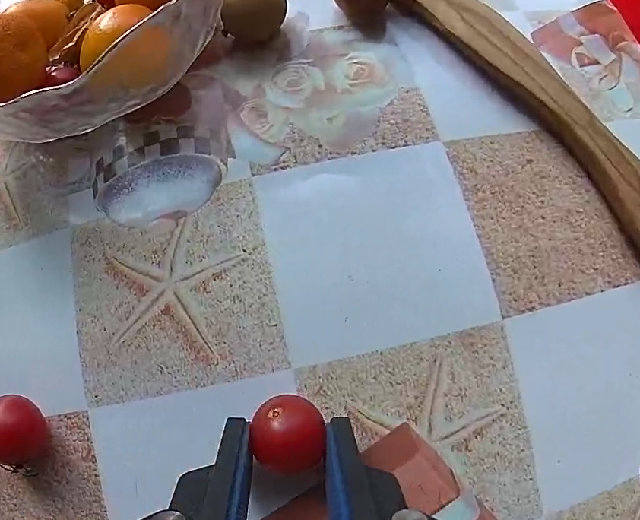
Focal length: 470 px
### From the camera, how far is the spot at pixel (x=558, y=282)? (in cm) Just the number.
13.8

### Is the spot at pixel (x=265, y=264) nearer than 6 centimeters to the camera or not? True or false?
false

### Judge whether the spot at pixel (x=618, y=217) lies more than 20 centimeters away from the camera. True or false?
false

